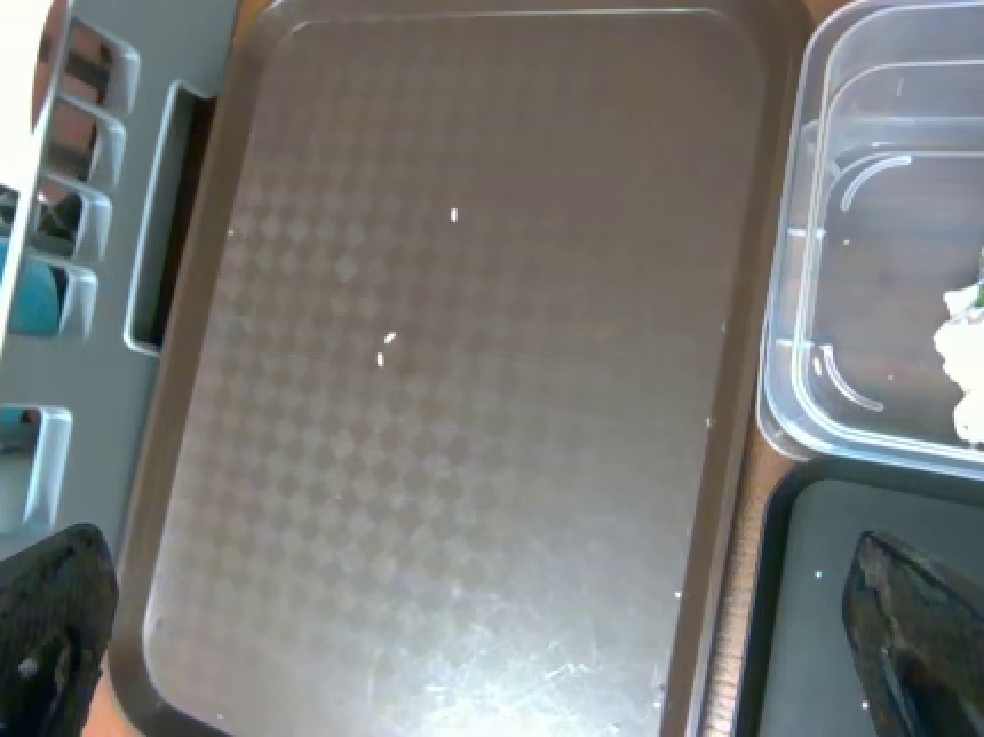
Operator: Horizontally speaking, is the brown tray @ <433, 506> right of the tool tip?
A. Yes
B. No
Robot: B
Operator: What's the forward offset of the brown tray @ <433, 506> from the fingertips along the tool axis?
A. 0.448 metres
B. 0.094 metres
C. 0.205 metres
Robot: C
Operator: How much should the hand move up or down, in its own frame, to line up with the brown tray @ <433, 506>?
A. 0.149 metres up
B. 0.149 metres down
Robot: B
